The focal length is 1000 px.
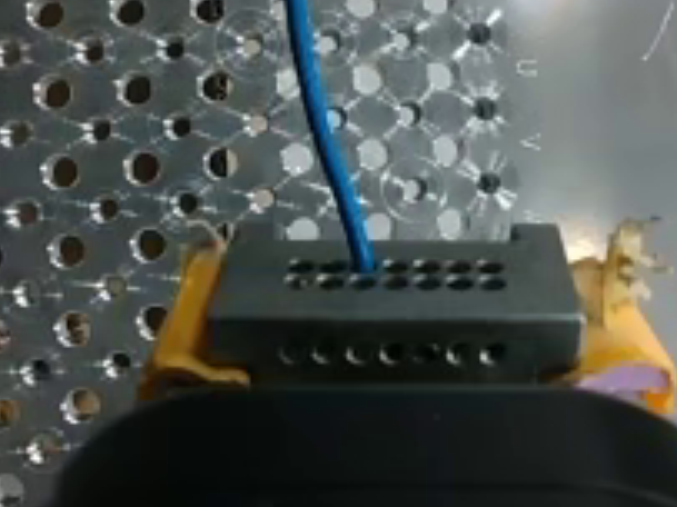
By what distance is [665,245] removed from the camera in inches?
10.84

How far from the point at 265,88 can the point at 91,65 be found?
0.146ft

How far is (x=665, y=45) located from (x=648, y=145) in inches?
1.11

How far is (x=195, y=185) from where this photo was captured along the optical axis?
263 millimetres

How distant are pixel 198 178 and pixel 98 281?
1.46 inches

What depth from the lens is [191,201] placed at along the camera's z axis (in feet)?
0.86

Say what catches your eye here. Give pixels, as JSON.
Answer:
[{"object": "single blue cable", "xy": [305, 48]}]

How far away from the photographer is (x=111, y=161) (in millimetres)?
261

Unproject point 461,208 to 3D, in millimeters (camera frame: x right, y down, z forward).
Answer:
(34, -12, 270)

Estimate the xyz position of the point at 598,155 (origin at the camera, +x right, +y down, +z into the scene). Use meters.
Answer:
(0.072, -0.027, 0.272)

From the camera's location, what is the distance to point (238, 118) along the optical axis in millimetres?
263

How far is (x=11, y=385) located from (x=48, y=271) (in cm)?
3.1

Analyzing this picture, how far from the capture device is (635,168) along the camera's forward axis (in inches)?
10.77

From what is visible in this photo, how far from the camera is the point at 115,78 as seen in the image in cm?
26.0

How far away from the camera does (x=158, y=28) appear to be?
260 mm
